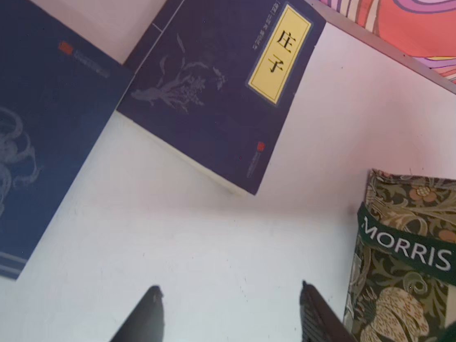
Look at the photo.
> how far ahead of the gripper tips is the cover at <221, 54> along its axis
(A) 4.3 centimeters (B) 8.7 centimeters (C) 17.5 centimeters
C
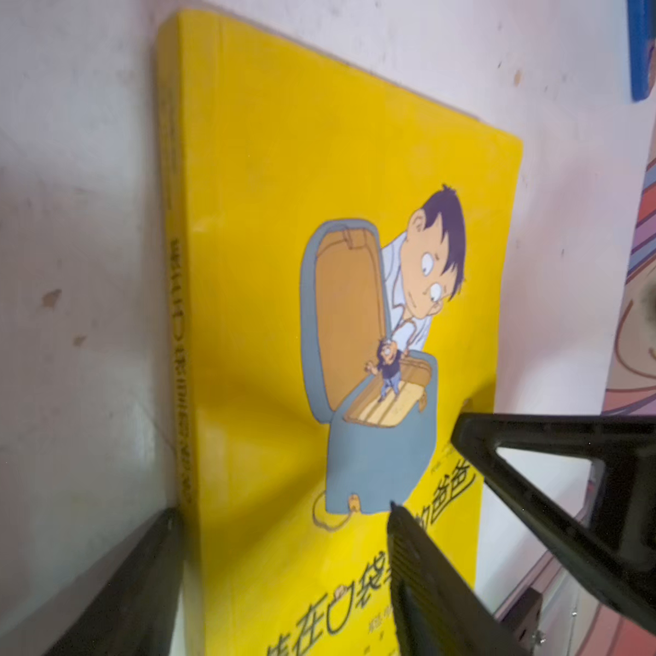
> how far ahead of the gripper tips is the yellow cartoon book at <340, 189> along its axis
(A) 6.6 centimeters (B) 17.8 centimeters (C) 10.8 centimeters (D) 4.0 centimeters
D
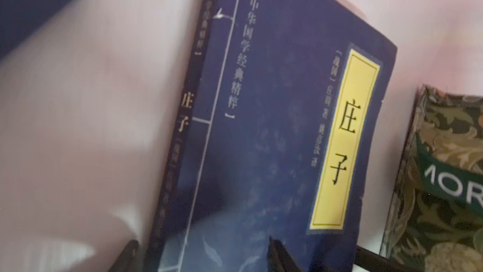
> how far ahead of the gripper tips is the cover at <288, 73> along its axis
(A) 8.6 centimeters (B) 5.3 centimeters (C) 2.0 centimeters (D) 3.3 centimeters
B
